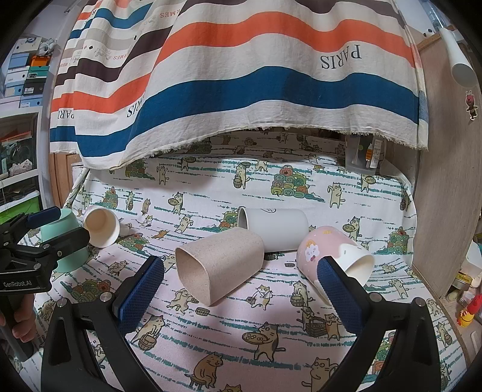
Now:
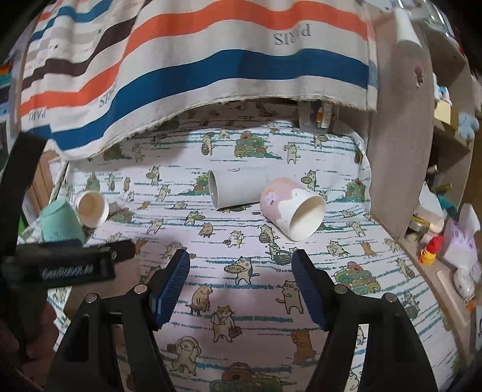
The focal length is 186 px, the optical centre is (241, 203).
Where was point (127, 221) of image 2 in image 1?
[137, 250]
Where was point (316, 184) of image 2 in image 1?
[359, 234]
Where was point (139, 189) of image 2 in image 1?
[158, 214]
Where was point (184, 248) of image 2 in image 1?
[197, 299]
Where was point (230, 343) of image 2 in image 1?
out of view
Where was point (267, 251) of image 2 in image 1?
[299, 318]
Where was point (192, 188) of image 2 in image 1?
[218, 223]
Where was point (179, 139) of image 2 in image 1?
[209, 166]
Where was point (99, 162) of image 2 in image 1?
[120, 177]
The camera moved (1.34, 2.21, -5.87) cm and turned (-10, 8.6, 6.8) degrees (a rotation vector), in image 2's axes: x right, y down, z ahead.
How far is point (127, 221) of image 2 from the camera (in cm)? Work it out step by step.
In image 1: (137, 250)
Lens distortion: too large to triangulate
Depth ≈ 33.5 cm
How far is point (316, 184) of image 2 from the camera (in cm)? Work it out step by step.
In image 1: (359, 234)
Lens distortion: too large to triangulate
Depth ≈ 41.8 cm
